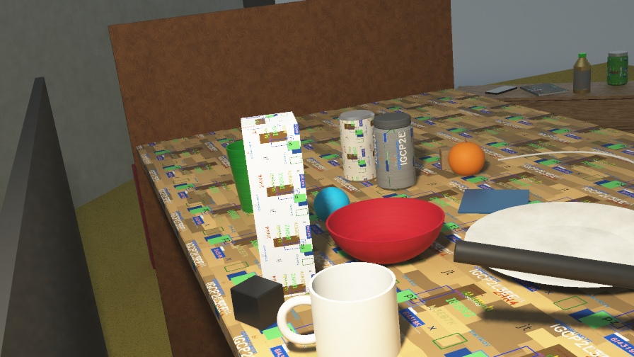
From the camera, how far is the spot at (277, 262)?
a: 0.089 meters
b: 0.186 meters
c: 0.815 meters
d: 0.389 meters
c: 0.815 meters
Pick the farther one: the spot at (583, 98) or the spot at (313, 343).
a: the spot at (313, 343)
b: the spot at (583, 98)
b: the spot at (583, 98)
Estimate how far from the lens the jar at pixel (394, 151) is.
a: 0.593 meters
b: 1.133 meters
b: 1.133 meters
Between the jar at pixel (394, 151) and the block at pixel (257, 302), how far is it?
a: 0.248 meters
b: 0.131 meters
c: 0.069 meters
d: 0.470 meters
d: 0.470 meters
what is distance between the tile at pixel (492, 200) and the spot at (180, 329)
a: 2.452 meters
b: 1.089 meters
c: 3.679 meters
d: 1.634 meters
b: 1.089 meters
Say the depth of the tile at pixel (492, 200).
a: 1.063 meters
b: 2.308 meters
a: 1.063 meters
